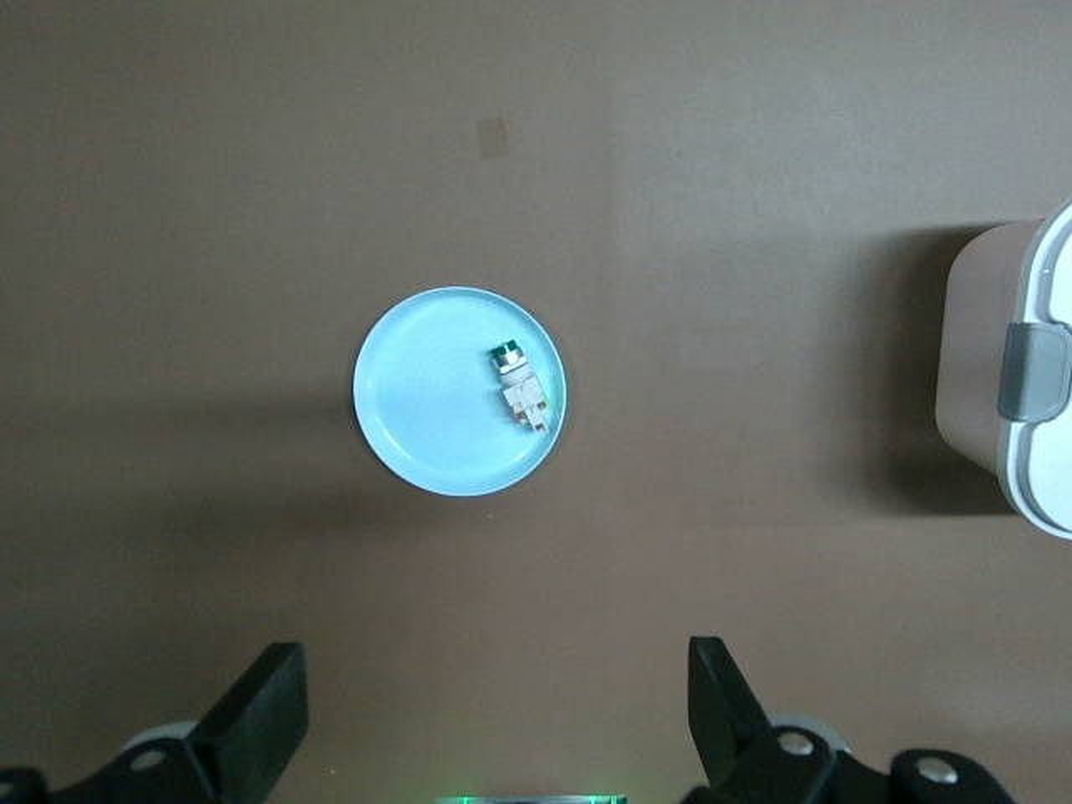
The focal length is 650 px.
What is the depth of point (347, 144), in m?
0.537
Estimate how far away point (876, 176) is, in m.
0.533
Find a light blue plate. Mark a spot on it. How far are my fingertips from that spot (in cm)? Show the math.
Where the fingertips would meet: at (500, 655), depth ≈ 16.4 cm
Light blue plate: at (432, 411), depth ≈ 57.8 cm
Forward = object depth - fingertip depth = 57.8 - 16.4 = 41.4 cm
Right of the fingertips ≈ -8.6 cm
Down from the fingertips ≈ -6.1 cm
Straight-line distance = √(forward² + right² + down²) = √(41.4² + (-8.6)² + (-6.1)²) = 42.7 cm
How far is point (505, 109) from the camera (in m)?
0.529
